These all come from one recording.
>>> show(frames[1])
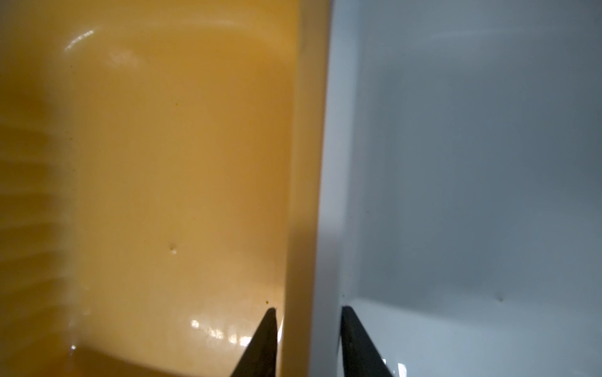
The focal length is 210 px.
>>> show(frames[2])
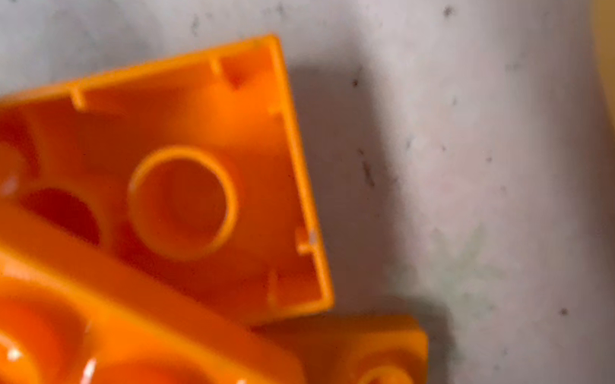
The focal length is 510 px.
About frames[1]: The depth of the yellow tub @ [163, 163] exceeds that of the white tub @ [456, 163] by 0.022 m.
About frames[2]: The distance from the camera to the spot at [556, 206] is 0.089 m.
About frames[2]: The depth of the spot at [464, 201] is 0.088 m.
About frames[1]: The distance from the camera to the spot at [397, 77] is 0.096 m.
